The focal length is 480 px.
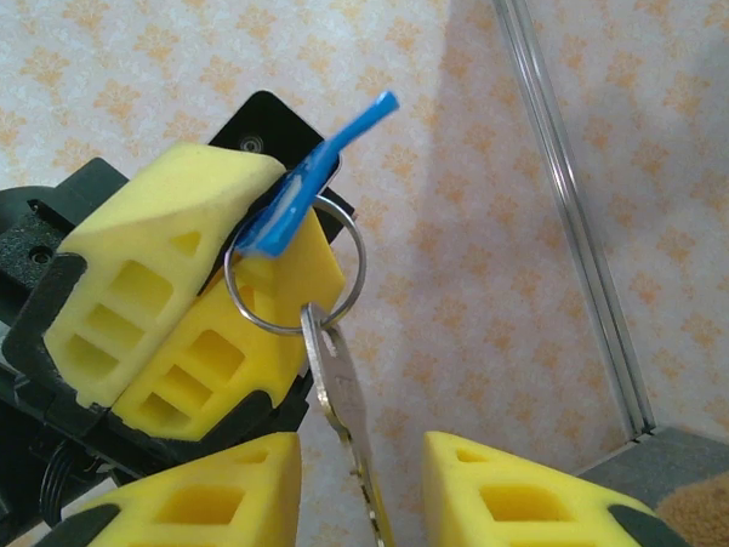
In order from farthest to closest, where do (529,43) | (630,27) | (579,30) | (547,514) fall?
(529,43)
(579,30)
(630,27)
(547,514)

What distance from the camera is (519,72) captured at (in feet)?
2.536

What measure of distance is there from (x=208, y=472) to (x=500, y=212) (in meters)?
0.742

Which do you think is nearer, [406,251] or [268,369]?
[268,369]

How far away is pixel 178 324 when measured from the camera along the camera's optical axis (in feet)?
0.298

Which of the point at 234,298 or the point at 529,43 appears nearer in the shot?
the point at 234,298

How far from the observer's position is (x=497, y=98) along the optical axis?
76.8cm

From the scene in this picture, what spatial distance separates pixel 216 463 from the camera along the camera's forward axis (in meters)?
0.076

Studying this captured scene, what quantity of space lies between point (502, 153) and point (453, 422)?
0.434m

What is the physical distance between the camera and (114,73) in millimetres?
627

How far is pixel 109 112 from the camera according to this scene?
2.048 ft

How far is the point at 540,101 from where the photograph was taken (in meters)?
0.769

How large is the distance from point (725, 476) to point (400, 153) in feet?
1.828

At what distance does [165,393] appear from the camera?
100mm

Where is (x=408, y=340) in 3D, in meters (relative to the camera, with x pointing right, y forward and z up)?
(0.066, 0.717, -0.101)

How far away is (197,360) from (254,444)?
22 mm

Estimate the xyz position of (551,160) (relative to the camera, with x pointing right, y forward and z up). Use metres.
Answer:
(0.305, 0.776, 0.184)

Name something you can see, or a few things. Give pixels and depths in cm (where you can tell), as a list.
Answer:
- silver key (345, 391)
- flat blue key (301, 189): 7.1 cm
- metal keyring (278, 330)
